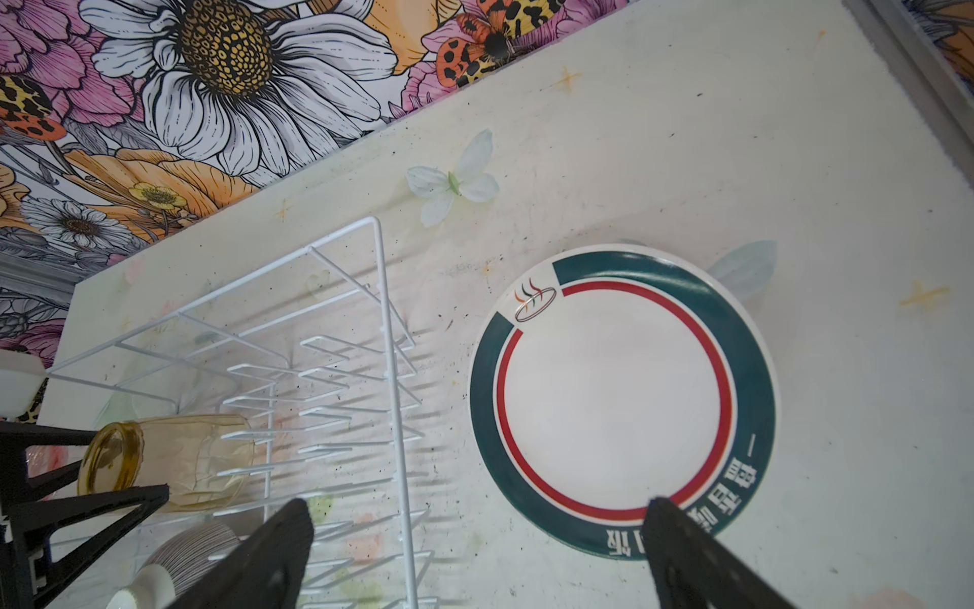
Which way is the upturned amber tumbler at x=174, y=458 from the fingertips, left or right, and how far? Left by 242 mm
how far ahead along the gripper direction is the teal-and-red-rimmed plate at x=622, y=401 Approximately 120 mm
How far ahead of your fingertips is the upturned amber tumbler at x=174, y=458, counting only the way the gripper faces? Approximately 141 mm
Quick one: is the teal-and-red-rimmed plate at x=622, y=401 leftward of the tool tip? Answer yes or no. No
